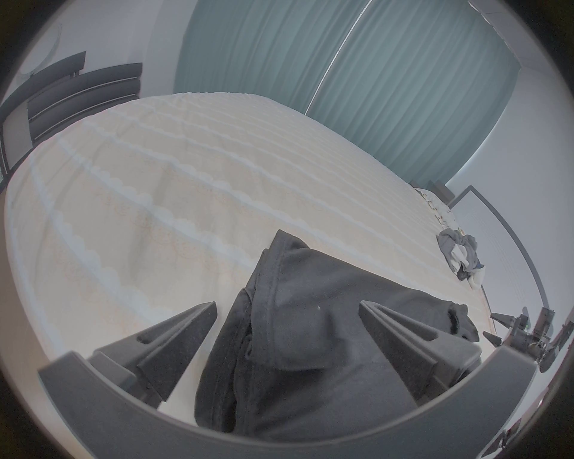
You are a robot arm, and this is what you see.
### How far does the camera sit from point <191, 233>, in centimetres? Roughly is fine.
Approx. 13 centimetres

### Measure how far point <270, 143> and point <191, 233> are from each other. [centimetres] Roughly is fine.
Approx. 29 centimetres

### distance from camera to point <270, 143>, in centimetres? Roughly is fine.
Approx. 33 centimetres

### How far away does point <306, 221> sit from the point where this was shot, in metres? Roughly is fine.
Approx. 0.21 metres

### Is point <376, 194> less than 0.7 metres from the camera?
Yes

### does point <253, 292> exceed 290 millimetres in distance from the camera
No

